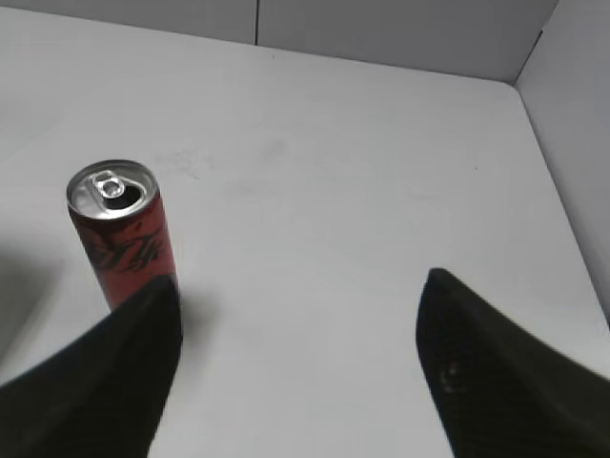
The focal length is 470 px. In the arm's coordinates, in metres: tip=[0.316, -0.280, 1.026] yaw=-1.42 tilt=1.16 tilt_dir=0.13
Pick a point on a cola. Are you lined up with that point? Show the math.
Cola: at (125, 234)
Where the gripper would land if lowered vertically: below the image
Error right in the image ≈ -0.096 m
Error up in the image ≈ 0.116 m
Image right, in the arm's axes = (cos(yaw), sin(yaw)) = (cos(-1.42), sin(-1.42)) = (0.150, -0.989)
Image up, in the arm's axes = (-sin(yaw), cos(yaw)) = (0.989, 0.150)
Move = error right × image right + error up × image up = -0.096 × (0.150, -0.989) + 0.116 × (0.989, 0.150) = (0.100, 0.112) m
New position = tip + move = (0.316, -0.280) + (0.100, 0.112) = (0.416, -0.168) m
Distance to move = √(0.100² + 0.112²) = 0.150 m
Lined up (within 0.02 m)? 0.150 ≥ 0.02, so no
